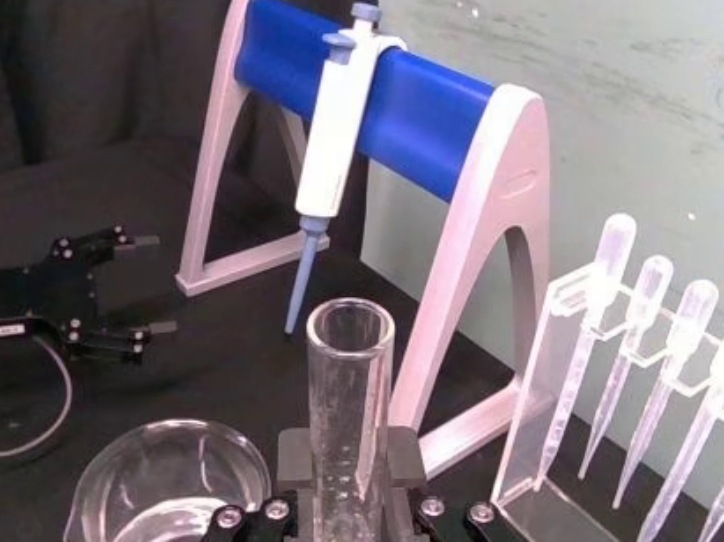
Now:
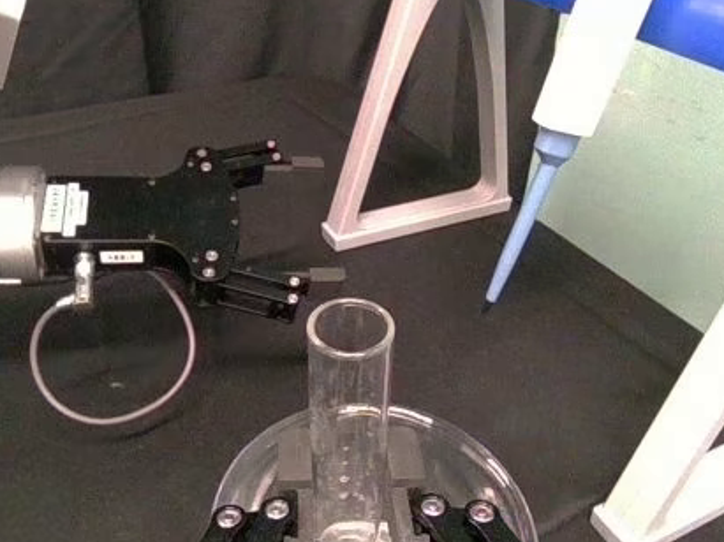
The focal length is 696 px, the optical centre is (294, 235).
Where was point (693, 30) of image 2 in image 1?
[384, 148]
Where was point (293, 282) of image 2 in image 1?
[138, 336]
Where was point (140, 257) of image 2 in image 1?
[21, 329]
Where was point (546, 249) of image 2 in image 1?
[355, 277]
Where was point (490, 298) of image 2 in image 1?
[288, 330]
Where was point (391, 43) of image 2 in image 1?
[211, 135]
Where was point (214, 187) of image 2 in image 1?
[74, 270]
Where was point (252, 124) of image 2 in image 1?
[116, 187]
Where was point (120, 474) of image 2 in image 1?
[21, 492]
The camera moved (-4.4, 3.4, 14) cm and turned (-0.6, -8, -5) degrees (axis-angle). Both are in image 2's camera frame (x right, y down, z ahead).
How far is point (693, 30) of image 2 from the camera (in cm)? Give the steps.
Same point in image 1: (384, 148)
Lens distortion: small
With the camera's turn undone = (384, 148) rotated by (0.6, 8, 5) degrees = (493, 151)
Parallax in x = 493 - 693 = -200 px
Pixels from centre = 493 - 294 = 199 px
Depth = (focal length * move right - pixels from centre * move ahead) / parallax = (696 * (-4.4) - 199 * 14) / (-200) = (-3062.4 - 2786) / (-200) = -5848.4 / (-200) = 29.2 cm
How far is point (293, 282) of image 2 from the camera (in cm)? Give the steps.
Same point in image 1: (138, 336)
Lens distortion: small
With the camera's turn undone = (138, 336) rotated by (0.6, 8, 5) degrees = (230, 317)
Parallax in x = 230 - 293 = -63 px
Pixels from centre = 230 - 294 = -64 px
Depth = (focal length * move right - pixels from centre * move ahead) / parallax = (696 * (-4.4) - (-64) * 14) / (-63) = (-3062.4 - (-896)) / (-63) = -2166.4 / (-63) = 34.4 cm
